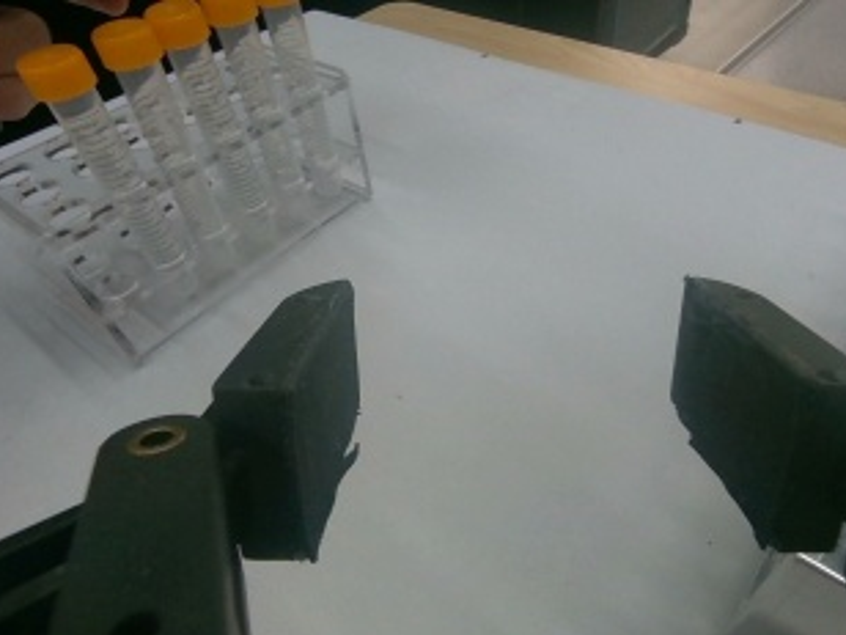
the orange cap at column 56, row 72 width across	0.020m
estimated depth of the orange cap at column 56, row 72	0.197m
